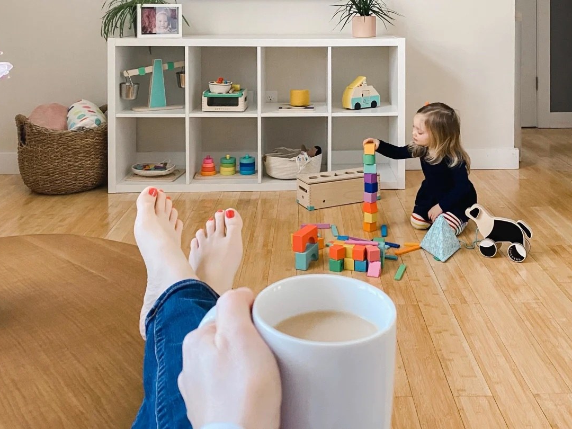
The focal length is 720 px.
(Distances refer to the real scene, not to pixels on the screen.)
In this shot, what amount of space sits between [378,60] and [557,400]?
265 cm

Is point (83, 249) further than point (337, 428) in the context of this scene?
Yes

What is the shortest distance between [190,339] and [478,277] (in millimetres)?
1666

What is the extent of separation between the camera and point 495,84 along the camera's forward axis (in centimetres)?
377

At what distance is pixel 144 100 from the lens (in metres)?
3.75

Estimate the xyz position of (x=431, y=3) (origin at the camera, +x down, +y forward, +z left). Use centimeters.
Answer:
(-108, 370, -75)

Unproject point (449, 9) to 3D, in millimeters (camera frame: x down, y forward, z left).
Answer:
(-1055, 3711, -843)

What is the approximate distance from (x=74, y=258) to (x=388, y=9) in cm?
283

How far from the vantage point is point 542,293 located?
1.98 metres

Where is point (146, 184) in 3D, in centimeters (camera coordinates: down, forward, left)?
(-14, 338, 65)

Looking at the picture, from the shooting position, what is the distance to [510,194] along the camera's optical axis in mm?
3187

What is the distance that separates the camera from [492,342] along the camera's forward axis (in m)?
1.66

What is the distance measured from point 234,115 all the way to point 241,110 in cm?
5

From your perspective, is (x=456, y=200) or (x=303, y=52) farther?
(x=303, y=52)

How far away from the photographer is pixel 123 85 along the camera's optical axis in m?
3.35

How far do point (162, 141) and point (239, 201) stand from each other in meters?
0.84

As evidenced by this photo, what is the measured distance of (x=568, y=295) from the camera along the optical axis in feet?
6.40

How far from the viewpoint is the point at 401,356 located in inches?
63.1

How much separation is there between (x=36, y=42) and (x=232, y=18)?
0.99 m

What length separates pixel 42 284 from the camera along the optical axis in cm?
113

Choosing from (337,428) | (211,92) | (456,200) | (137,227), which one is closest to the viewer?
(337,428)

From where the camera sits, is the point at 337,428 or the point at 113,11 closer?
the point at 337,428

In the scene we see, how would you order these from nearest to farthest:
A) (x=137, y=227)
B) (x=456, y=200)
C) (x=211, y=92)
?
(x=137, y=227), (x=456, y=200), (x=211, y=92)
